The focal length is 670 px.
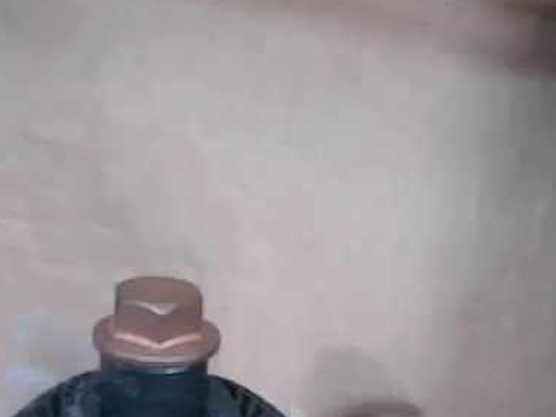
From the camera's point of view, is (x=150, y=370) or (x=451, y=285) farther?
(x=451, y=285)

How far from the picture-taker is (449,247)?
0.16m

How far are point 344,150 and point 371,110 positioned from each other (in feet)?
0.04

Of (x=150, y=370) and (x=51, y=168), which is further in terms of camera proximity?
(x=51, y=168)

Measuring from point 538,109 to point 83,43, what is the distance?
11.2 centimetres

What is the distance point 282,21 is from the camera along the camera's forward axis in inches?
6.69

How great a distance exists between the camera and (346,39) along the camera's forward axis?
169 mm

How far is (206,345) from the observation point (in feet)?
0.36

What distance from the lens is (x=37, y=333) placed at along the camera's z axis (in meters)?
0.16

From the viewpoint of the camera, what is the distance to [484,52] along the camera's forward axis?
168 mm

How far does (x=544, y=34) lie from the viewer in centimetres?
16.9

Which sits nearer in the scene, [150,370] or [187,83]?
[150,370]

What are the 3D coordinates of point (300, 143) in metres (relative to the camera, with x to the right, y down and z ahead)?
(0.005, -0.016, 0.166)

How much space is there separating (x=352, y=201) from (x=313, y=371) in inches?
1.65

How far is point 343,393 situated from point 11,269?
0.09 metres

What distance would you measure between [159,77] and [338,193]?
53 mm

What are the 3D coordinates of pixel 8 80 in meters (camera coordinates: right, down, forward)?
(-0.069, -0.032, 0.169)

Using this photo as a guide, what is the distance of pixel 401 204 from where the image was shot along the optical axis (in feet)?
0.54

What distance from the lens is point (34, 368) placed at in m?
0.16

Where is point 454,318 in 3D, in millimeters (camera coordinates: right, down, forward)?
(41, 26, 159)
